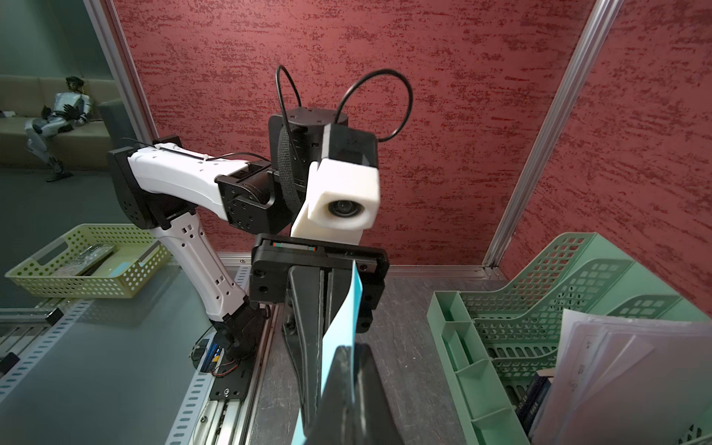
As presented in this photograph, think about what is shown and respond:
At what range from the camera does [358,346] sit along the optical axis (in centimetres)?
9.3

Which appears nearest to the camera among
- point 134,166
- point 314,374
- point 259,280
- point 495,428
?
point 314,374

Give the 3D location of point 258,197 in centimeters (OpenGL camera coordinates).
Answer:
(-9.5, 1.9, -25.6)

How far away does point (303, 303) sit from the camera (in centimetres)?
15.0

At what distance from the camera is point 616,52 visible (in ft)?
1.672

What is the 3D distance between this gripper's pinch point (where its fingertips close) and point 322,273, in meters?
0.072

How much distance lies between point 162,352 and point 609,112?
1089mm

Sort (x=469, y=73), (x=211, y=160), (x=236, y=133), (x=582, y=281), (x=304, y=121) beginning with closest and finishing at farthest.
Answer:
1. (x=304, y=121)
2. (x=211, y=160)
3. (x=582, y=281)
4. (x=469, y=73)
5. (x=236, y=133)

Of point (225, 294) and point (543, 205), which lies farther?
point (543, 205)

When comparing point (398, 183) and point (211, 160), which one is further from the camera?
point (398, 183)

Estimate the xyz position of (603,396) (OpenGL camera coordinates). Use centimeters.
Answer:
(36.5, -24.2, -36.1)

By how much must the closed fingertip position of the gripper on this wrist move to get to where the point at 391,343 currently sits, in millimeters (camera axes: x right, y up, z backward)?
(97, -237, -516)

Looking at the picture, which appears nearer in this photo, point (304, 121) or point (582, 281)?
point (304, 121)

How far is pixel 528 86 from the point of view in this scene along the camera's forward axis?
606 millimetres

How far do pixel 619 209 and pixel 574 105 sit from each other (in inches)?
10.07

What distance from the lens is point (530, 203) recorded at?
739mm

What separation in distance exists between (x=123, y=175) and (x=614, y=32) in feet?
3.035

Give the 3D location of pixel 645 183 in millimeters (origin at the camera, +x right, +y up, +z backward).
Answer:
(548, 60, -465)

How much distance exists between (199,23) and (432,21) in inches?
19.15

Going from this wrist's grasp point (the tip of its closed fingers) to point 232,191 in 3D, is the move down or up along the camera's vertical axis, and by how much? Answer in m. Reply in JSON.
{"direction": "up", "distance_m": 0.077}

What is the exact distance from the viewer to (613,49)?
1.685ft

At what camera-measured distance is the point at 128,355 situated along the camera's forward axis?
55.4cm

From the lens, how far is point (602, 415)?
0.374 meters

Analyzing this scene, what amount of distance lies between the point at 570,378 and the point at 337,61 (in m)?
0.678

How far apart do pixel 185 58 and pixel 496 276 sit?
3.405ft

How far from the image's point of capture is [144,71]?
55.1 cm

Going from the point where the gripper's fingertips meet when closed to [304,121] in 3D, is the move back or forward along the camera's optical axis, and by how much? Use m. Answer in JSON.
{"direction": "forward", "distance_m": 0.113}
